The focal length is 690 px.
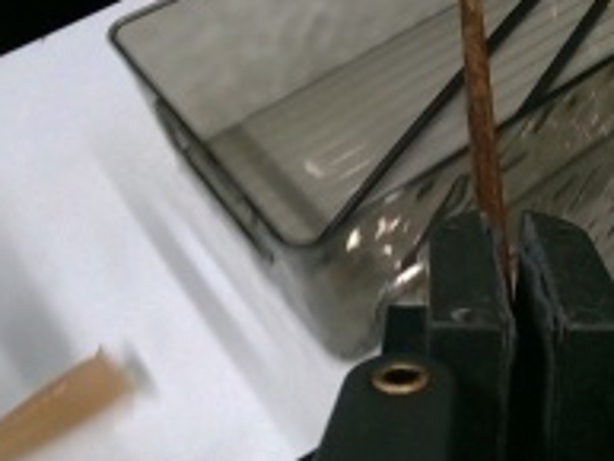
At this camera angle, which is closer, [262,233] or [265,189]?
[262,233]

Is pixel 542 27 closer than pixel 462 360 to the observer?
No

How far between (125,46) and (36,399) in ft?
0.470

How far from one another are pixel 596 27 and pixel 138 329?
27.3cm

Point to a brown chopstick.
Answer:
(478,87)

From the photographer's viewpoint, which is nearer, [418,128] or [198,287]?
[198,287]

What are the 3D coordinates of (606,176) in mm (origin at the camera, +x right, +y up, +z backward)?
(104, 19, -228)

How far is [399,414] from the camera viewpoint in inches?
2.44

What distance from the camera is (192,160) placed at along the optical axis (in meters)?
0.314

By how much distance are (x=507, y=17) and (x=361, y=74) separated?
87mm

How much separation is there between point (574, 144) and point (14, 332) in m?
0.242

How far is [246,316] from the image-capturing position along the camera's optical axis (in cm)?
29.1

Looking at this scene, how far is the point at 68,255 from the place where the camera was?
33.4 centimetres

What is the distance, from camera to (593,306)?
0.070 metres

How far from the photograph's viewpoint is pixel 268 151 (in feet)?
1.133

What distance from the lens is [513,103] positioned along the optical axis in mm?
328

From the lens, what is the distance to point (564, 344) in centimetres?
6.8

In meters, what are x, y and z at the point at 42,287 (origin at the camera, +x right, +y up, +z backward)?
(-0.112, -0.025, -0.326)
